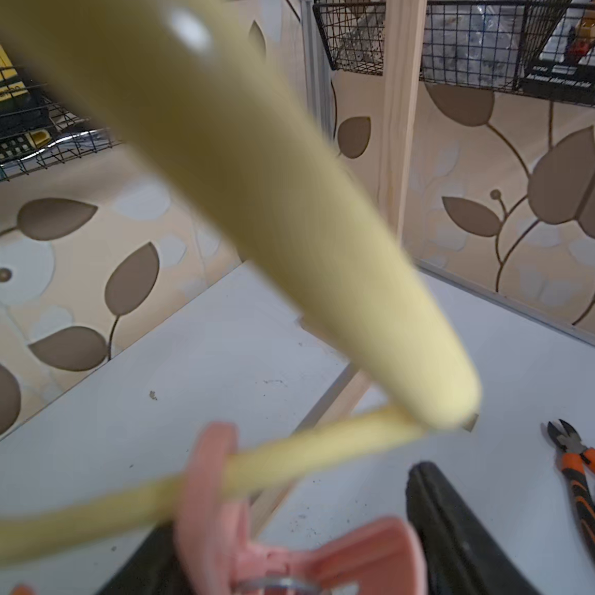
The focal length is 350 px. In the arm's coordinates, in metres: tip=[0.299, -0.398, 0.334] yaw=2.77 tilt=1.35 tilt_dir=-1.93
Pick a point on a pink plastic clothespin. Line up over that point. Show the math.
Pink plastic clothespin: pixel (378, 559)
Where the gripper would land: (320, 479)
Error right in the picture ≈ 0.013 m
Error up in the picture ≈ -0.017 m
Picture right, in the arm's axes = (cos(yaw), sin(yaw)) = (cos(2.77), sin(2.77)) = (-0.932, 0.363)
Picture up, in the arm's axes = (-sin(yaw), cos(yaw)) = (-0.363, -0.932)
Move = error right * picture right + error up * picture up = 0.013 * (-0.932, 0.363) + (-0.017) * (-0.363, -0.932) = (-0.006, 0.021) m
Goal = tip + move = (0.299, -0.398) + (-0.006, 0.021) = (0.293, -0.377) m
Length of the move = sqrt((-0.006)^2 + 0.021^2) = 0.022 m
Lined up to begin with (within 0.02 m)? 0.022 >= 0.02, so no
